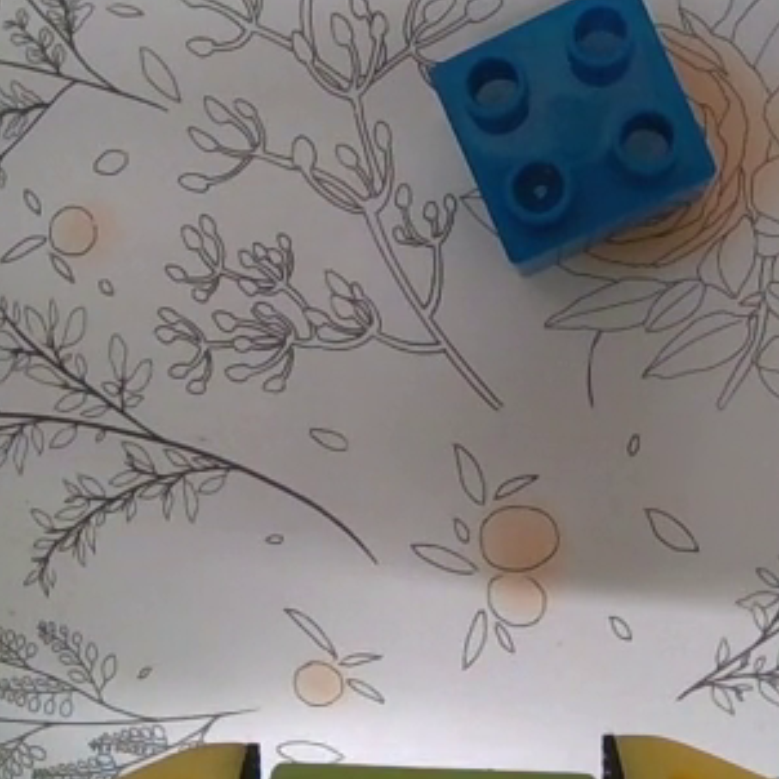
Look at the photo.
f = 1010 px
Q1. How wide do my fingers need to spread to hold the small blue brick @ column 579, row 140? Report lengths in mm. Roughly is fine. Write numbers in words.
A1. Thirty-one millimetres

